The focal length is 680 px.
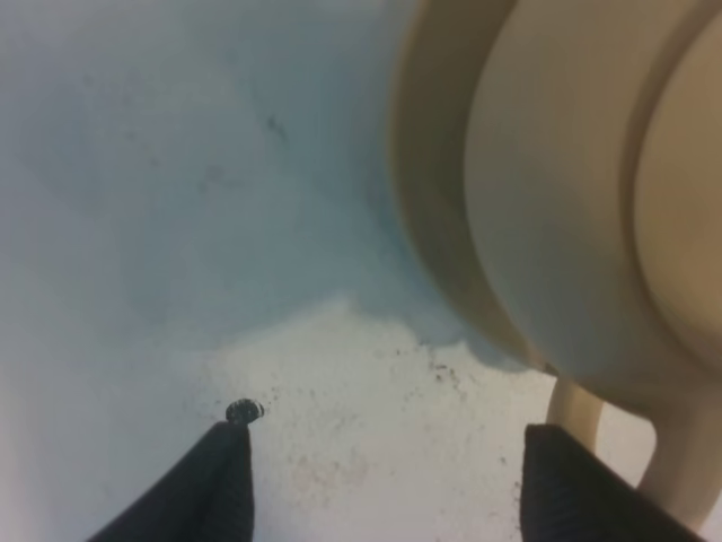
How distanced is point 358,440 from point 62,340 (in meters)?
0.074

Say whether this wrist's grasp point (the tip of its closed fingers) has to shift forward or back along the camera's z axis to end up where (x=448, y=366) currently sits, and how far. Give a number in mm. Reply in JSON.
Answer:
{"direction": "forward", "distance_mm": 42}

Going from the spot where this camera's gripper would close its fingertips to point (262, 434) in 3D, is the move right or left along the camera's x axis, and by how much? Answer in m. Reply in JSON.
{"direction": "left", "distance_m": 0.030}

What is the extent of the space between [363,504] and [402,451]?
1.8cm

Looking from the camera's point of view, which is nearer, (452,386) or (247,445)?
(247,445)

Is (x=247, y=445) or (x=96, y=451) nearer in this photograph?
(x=247, y=445)

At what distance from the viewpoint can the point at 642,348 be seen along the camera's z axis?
0.101 meters

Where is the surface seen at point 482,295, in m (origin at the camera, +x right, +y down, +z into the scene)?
(0.027, 0.004, 0.158)

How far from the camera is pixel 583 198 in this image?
96mm

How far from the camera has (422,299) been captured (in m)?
0.161

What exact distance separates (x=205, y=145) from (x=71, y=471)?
0.089 metres

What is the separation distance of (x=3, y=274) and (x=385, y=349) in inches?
3.50

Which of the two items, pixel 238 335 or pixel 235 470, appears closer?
pixel 235 470

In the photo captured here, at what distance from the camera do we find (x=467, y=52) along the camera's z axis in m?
0.142

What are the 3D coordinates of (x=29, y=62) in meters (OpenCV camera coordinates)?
(-0.070, -0.044, 0.143)

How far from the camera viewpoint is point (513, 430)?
0.562ft

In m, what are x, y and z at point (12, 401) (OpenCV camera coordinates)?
(-0.085, 0.030, 0.166)

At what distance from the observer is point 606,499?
9.1 centimetres

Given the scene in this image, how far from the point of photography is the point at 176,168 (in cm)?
15.0

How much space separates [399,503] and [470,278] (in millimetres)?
63

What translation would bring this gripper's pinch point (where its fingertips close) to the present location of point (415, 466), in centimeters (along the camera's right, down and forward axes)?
(0.9, 1.8, 5.0)

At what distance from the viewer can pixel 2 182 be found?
151mm

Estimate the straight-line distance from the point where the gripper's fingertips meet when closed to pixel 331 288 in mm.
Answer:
46

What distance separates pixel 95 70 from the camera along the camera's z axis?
0.144m

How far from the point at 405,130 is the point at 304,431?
0.254 feet
